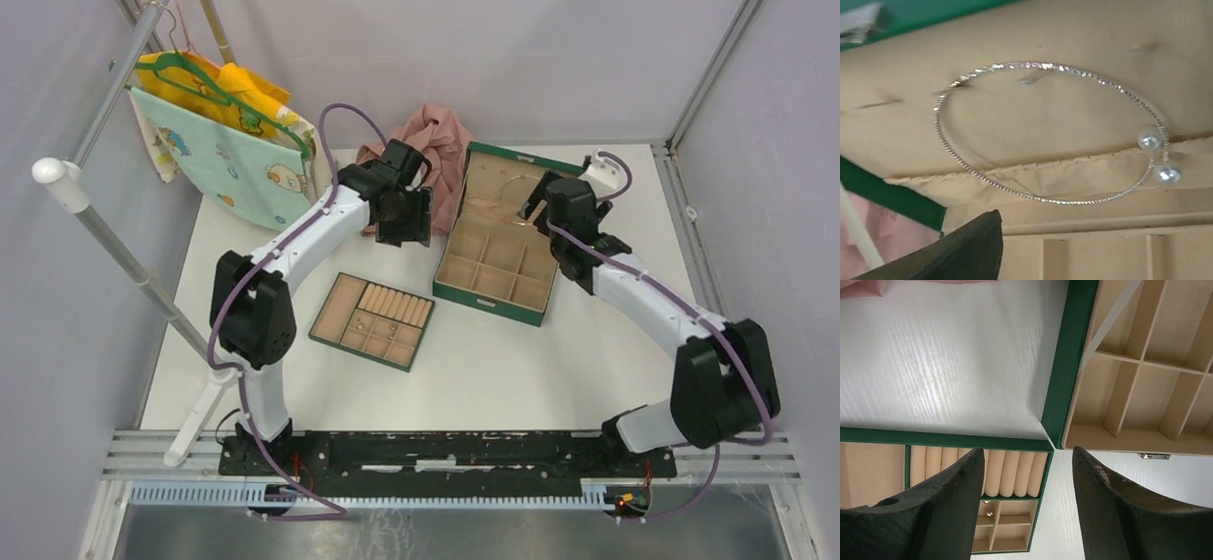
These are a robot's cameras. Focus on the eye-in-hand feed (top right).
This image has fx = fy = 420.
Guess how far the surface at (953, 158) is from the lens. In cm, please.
25.2
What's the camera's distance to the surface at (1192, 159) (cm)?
20.4
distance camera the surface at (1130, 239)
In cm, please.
30.2
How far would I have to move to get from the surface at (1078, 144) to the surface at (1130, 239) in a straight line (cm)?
12.4
